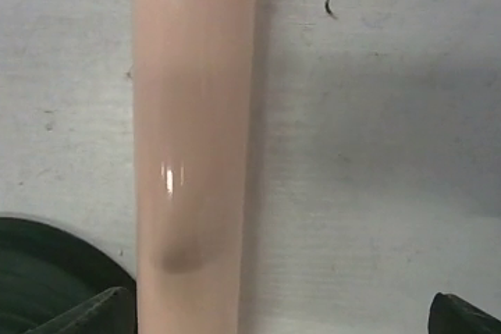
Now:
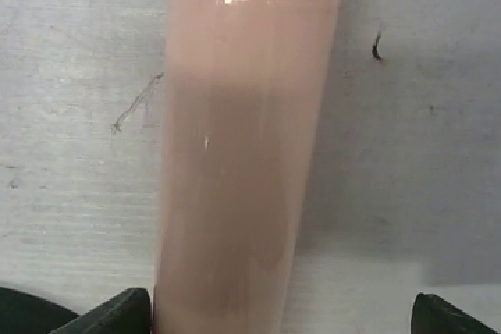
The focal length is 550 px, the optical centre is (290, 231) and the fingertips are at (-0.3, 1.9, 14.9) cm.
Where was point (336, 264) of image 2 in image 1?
[309, 199]
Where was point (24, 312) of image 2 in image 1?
[52, 240]
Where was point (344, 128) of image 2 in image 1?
[307, 75]
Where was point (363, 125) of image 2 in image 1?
[323, 72]
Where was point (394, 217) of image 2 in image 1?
[353, 154]
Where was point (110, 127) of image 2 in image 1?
[123, 75]
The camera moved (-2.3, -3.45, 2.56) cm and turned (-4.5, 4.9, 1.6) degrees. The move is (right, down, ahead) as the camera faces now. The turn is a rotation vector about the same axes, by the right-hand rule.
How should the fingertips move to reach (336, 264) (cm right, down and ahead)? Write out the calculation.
Same point in image 1: (309, 199)
Lens distortion: small
Corrected for the turn = (309, 199) rotated by (4.5, -4.9, -1.6) degrees = (260, 155)
Shift in y = 155 - 264 = -109 px
Pixels from centre = 155 - 231 = -76 px
Depth = (focal length × move down - pixels from centre × move ahead) / shift = (550 × (-3.45) - (-76) × 2.56) / (-109) = (-1897.5 - (-194.56)) / (-109) = -1702.94 / (-109) = 15.6 cm
Right of the camera = (x - centre x) × depth / focal length = (336 - 290) × 15.6 / 550 = 1.3 cm
Down from the camera = (y - centre y) × depth / focal length = (264 - 231) × 15.6 / 550 = 0.9 cm
Offset = (right, down, depth) - fingertips = (1.3, 0.9, 15.6) - (-0.3, 1.9, 14.9) = (1.6, -1.0, 0.7) cm
Between the fingers? maybe
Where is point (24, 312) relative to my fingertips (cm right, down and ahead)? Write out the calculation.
Same point in image 1: (52, 240)
Lens distortion: small
Corrected for the turn = (52, 240) rotated by (4.5, -4.9, -1.6) degrees = (-7, 204)
Shift in y = 204 - 312 = -108 px
Pixels from centre = 204 - 231 = -27 px
Depth = (focal length × move down - pixels from centre × move ahead) / shift = (550 × (-3.45) - (-27) × 2.56) / (-108) = (-1897.5 - (-69.12)) / (-108) = -1828.38 / (-108) = 16.9 cm
Right of the camera = (x - centre x) × depth / focal length = (24 - 290) × 16.9 / 550 = -8.2 cm
Down from the camera = (y - centre y) × depth / focal length = (312 - 231) × 16.9 / 550 = 2.5 cm
Offset = (right, down, depth) - fingertips = (-8.2, 2.5, 16.9) - (-0.3, 1.9, 14.9) = (-7.9, 0.6, 2.0) cm
Between the fingers? no
